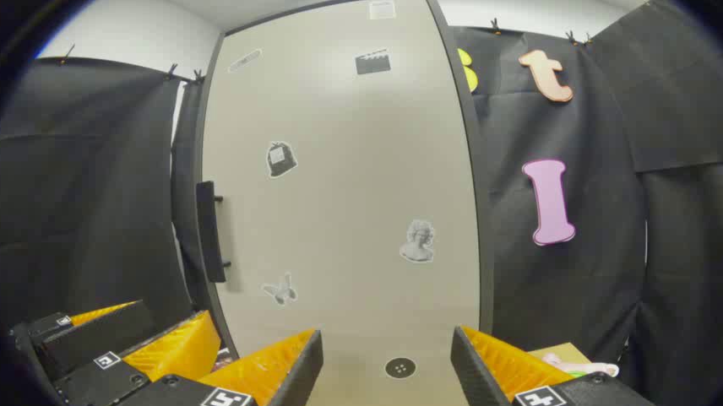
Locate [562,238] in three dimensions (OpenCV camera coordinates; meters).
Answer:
(0.697, 0.122, 0.745)

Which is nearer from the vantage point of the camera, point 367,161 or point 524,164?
point 367,161

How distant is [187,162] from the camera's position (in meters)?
1.078

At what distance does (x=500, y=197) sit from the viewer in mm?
846

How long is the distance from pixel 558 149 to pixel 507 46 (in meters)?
0.556

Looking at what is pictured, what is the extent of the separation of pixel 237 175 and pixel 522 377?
1.262ft

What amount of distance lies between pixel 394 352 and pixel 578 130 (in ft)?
3.217

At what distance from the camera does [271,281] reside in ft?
1.106

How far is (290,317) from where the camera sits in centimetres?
33.2

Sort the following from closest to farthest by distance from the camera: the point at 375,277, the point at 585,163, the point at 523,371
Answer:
1. the point at 523,371
2. the point at 375,277
3. the point at 585,163

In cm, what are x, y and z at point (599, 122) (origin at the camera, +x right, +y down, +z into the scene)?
(81.1, -35.3, 63.3)

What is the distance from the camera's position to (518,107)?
0.830m

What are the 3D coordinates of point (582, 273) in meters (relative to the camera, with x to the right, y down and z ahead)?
(0.805, 0.269, 0.715)

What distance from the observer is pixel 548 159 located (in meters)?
0.784

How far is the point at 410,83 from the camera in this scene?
0.317 meters

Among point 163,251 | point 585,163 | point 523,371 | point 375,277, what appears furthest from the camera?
point 163,251

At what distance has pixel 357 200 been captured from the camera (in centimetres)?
32.1

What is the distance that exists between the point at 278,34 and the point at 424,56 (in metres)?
0.250

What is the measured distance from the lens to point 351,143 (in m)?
0.325

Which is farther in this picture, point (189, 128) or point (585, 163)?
point (189, 128)

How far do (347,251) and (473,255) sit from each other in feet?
0.498

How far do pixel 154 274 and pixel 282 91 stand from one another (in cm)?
107.6
